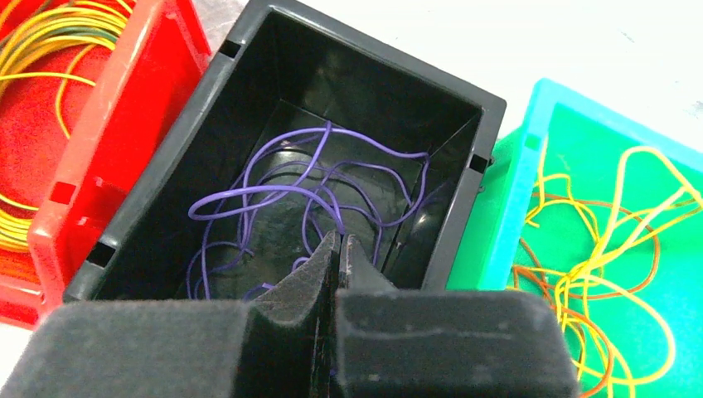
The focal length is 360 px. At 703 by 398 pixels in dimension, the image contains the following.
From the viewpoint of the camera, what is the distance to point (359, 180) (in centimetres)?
21.8

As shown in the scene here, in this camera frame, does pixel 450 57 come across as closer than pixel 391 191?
No

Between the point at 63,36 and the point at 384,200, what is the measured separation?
20.2 centimetres

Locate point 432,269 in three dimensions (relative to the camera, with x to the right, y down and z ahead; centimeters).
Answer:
(2.8, 2.7, 13.6)

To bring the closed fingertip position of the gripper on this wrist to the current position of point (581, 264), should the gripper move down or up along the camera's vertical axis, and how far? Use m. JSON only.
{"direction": "down", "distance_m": 0.022}

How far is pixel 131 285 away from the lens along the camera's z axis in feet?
0.45

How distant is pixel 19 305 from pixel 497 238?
199 mm

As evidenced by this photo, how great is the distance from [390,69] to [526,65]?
16.0 cm

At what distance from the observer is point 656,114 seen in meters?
0.27

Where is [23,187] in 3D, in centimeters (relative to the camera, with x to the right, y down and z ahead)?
(-17.6, -0.5, 18.8)

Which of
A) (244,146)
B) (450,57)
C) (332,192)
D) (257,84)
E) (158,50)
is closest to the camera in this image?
(158,50)

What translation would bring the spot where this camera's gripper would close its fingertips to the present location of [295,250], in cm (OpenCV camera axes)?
(-3.0, 1.2, 5.4)

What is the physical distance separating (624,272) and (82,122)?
0.28 metres

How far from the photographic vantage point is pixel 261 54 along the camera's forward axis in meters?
0.16

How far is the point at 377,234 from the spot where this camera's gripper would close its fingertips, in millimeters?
64

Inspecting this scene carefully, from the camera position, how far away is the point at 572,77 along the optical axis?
268 millimetres

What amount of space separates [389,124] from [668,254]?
16.4cm

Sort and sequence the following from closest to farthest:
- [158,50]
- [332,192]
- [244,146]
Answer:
[158,50] → [244,146] → [332,192]

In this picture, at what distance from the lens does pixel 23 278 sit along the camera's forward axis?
0.15m

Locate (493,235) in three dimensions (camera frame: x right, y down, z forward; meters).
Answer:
(0.055, 0.015, 0.146)

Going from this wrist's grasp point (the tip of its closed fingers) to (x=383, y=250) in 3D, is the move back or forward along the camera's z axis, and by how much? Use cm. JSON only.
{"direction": "forward", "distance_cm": 5.9}

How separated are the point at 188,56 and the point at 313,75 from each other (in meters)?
0.06

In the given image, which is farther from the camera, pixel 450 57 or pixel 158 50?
pixel 450 57

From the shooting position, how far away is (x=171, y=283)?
174mm

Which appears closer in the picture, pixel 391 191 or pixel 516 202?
pixel 516 202

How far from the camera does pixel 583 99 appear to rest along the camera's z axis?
0.17 metres

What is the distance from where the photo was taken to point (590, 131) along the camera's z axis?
0.17 metres
